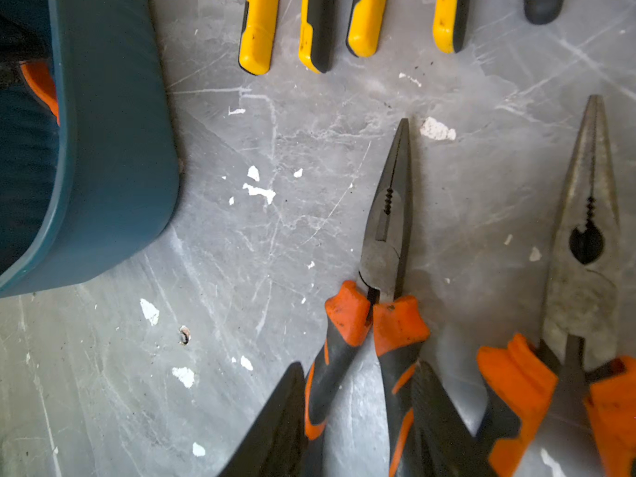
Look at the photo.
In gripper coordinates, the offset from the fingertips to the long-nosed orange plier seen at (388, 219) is 1.4 centimetres to the right, 2.5 centimetres up and 4.8 centimetres forward.
